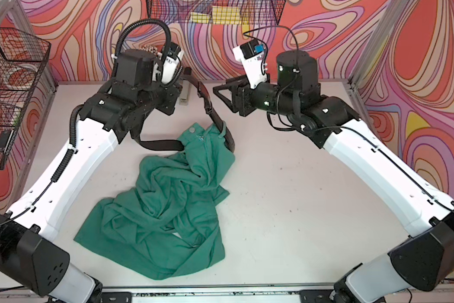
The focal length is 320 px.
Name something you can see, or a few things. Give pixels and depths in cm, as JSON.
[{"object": "yellow sticky note pad", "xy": [223, 17], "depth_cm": 85.3}]
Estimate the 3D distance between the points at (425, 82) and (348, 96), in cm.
32.4
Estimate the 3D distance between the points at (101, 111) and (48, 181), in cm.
13.5
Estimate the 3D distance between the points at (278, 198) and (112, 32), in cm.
77.0
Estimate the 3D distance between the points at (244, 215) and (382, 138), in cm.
60.1
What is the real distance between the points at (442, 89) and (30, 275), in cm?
100.8
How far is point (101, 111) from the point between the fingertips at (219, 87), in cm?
30.6
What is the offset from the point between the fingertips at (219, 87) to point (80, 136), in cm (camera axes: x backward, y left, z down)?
23.9, 24.0, 9.5
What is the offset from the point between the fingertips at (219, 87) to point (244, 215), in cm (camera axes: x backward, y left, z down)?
-16.4, -8.4, 34.8
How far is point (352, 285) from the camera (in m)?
0.636
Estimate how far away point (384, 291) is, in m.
0.564
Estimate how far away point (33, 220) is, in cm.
42.0
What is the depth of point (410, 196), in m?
0.444
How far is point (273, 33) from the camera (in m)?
1.122
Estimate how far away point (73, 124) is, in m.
0.498
